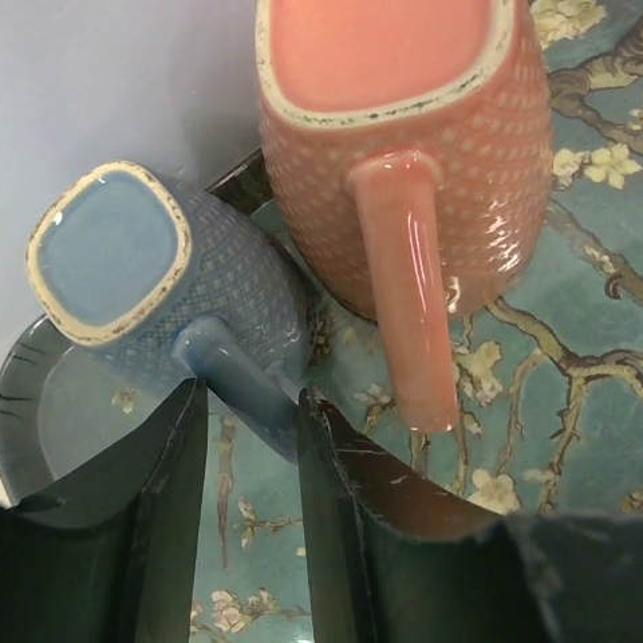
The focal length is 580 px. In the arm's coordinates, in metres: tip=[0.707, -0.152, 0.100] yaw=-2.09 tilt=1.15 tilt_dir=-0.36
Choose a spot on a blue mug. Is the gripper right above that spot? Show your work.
Blue mug: pixel (114, 261)
Where the gripper would land: (247, 396)
Error right in the image ≈ -0.024 m
Error up in the image ≈ 0.030 m
Image right, in the arm's axes = (cos(yaw), sin(yaw)) = (cos(-2.09), sin(-2.09)) = (-0.496, -0.868)
Image up, in the arm's axes = (-sin(yaw), cos(yaw)) = (0.868, -0.496)
Move = error right * image right + error up * image up = -0.024 * (-0.496, -0.868) + 0.030 * (0.868, -0.496) = (0.038, 0.006) m
Goal = tip + move = (0.707, -0.152) + (0.038, 0.006) = (0.745, -0.146) m
Distance to move = sqrt(0.038^2 + 0.006^2) = 0.038 m
Lined up (within 0.02 m)? 0.038 >= 0.02, so no
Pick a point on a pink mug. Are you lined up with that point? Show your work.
Pink mug: pixel (401, 121)
Where the gripper would land: (247, 396)
Error right in the image ≈ 0.046 m
Error up in the image ≈ 0.044 m
Image right, in the arm's axes = (cos(yaw), sin(yaw)) = (cos(-2.09), sin(-2.09)) = (-0.496, -0.868)
Image up, in the arm's axes = (-sin(yaw), cos(yaw)) = (0.868, -0.496)
Move = error right * image right + error up * image up = 0.046 * (-0.496, -0.868) + 0.044 * (0.868, -0.496) = (0.015, -0.062) m
Goal = tip + move = (0.707, -0.152) + (0.015, -0.062) = (0.722, -0.214) m
Distance to move = sqrt(0.015^2 + (-0.062)^2) = 0.064 m
Lined up (within 0.02 m)? 0.064 >= 0.02, so no
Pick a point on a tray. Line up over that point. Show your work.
Tray: pixel (635, 268)
Where the gripper would land: (247, 396)
Error right in the image ≈ 0.108 m
Error up in the image ≈ 0.043 m
Image right, in the arm's axes = (cos(yaw), sin(yaw)) = (cos(-2.09), sin(-2.09)) = (-0.496, -0.868)
Image up, in the arm's axes = (-sin(yaw), cos(yaw)) = (0.868, -0.496)
Move = error right * image right + error up * image up = 0.108 * (-0.496, -0.868) + 0.043 * (0.868, -0.496) = (-0.016, -0.115) m
Goal = tip + move = (0.707, -0.152) + (-0.016, -0.115) = (0.691, -0.267) m
Distance to move = sqrt((-0.016)^2 + (-0.115)^2) = 0.116 m
Already lined up (within 0.02 m)? 0.116 >= 0.02, so no
